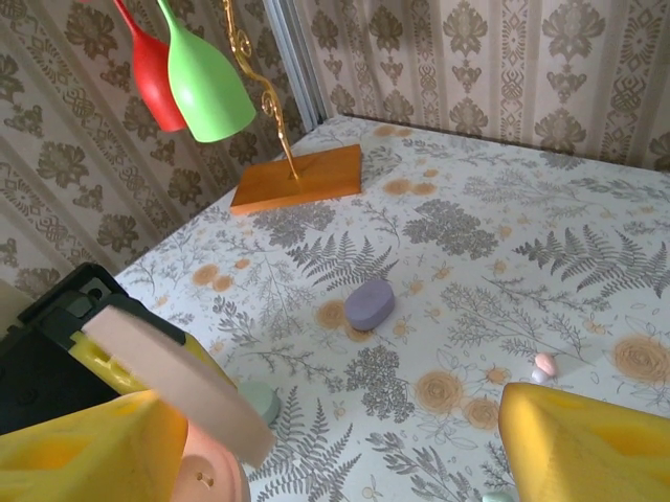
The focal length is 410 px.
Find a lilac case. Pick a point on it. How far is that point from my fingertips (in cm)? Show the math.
Where the fingertips would meet: pixel (343, 406), depth ≈ 9.3 cm
Lilac case: pixel (369, 305), depth ≈ 42.9 cm
Ahead = object depth - fingertip depth = 42.9 - 9.3 = 33.6 cm
Right of the fingertips ≈ 3.1 cm
Down from the fingertips ≈ 2.2 cm
Total distance = sqrt(ahead^2 + right^2 + down^2) = sqrt(33.6^2 + 3.1^2 + 2.2^2) = 33.8 cm
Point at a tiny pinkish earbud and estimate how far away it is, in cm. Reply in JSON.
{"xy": [545, 363], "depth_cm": 34.9}
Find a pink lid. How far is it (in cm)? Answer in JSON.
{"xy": [173, 386], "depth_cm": 8.3}
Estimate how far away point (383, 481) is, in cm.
32.8
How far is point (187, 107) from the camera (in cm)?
45.7
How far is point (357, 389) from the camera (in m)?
0.39
